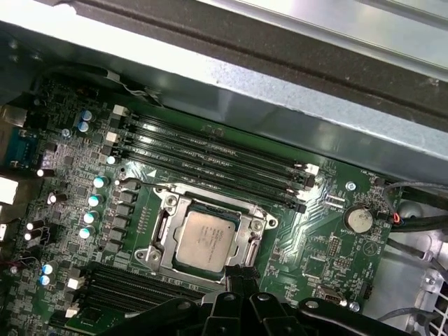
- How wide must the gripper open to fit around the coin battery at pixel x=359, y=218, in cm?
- 2.3 cm
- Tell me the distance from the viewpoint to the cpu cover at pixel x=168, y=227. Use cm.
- 21.6 cm
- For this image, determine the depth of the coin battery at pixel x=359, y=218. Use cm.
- 22.0 cm
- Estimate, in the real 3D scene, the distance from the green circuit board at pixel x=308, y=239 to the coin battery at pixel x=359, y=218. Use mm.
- 44 mm
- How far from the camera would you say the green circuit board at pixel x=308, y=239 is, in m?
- 0.227 m
